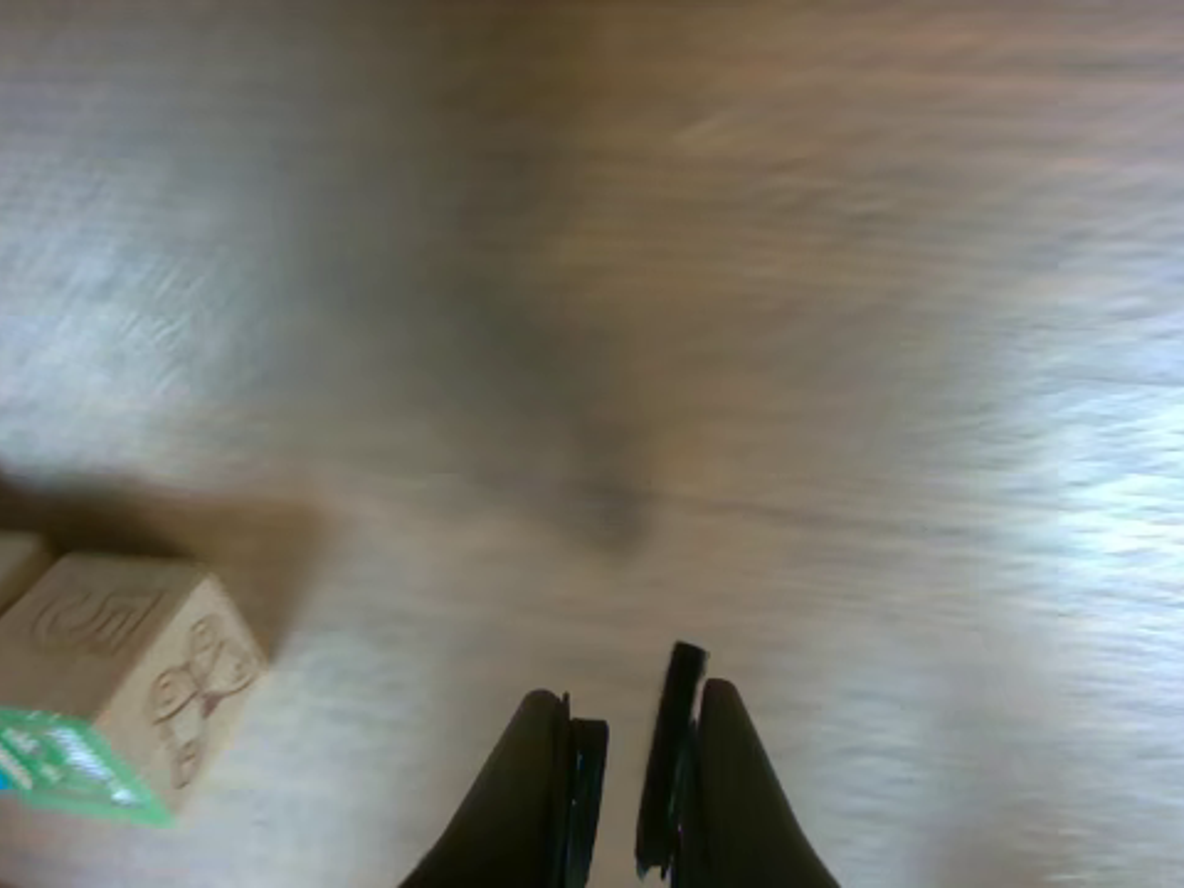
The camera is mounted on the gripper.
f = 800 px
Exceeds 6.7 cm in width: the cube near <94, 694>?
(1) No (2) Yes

1

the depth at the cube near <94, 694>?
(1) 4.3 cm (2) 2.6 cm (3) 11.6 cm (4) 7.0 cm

3

